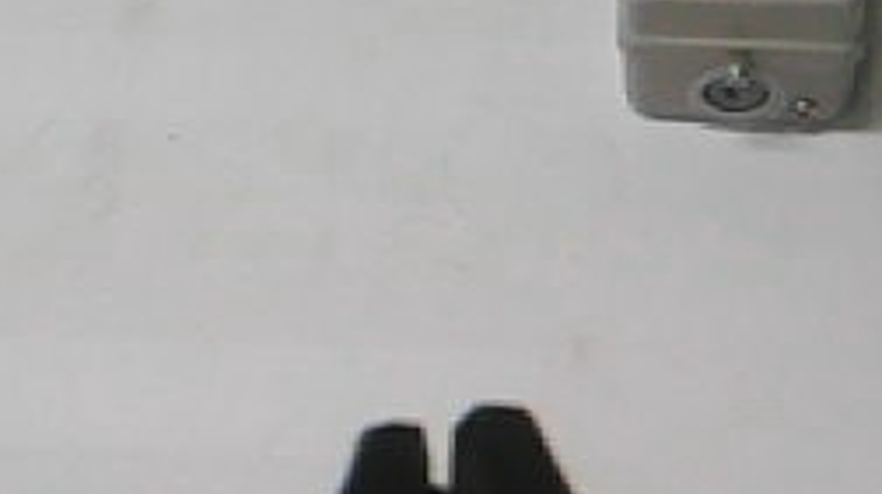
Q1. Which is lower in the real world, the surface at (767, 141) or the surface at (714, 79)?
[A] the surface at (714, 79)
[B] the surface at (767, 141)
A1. B

